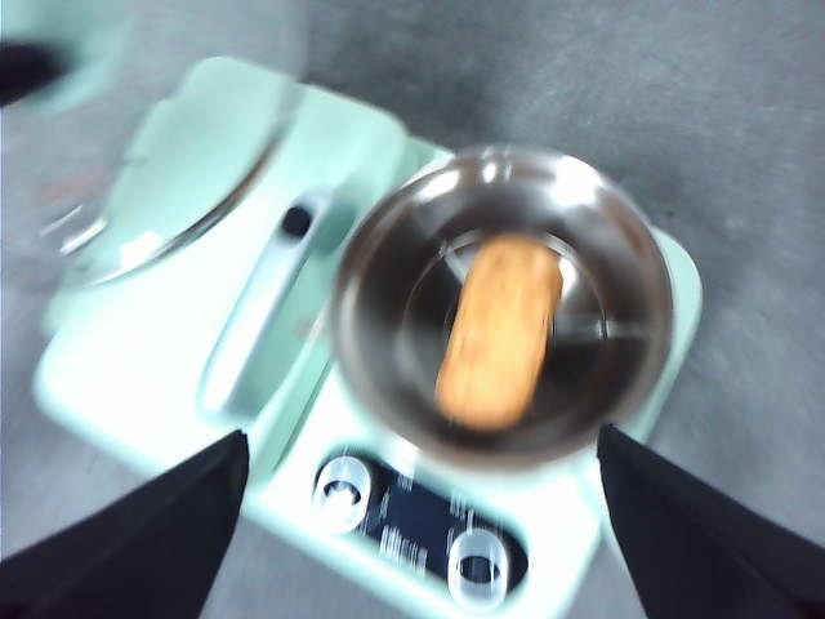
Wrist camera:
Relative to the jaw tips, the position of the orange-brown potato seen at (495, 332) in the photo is higher.
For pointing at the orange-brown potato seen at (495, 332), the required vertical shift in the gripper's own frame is down.
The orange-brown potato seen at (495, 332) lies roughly 14.4 cm from the fingertips.
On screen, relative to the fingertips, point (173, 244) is higher.
